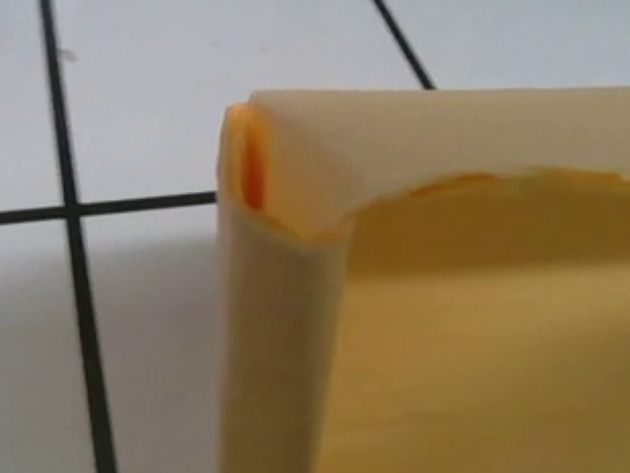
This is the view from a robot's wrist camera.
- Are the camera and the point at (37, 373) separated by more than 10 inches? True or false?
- false
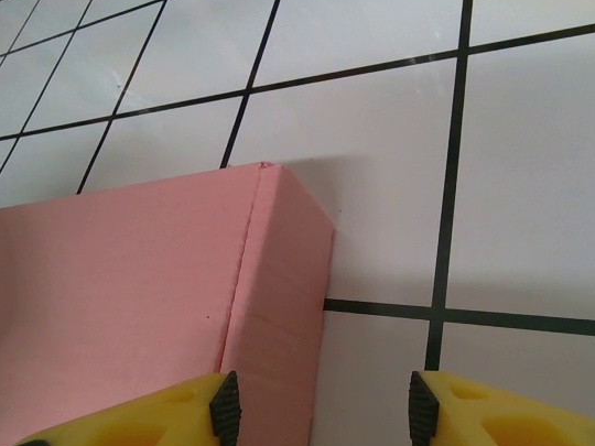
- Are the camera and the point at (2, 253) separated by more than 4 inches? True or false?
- true
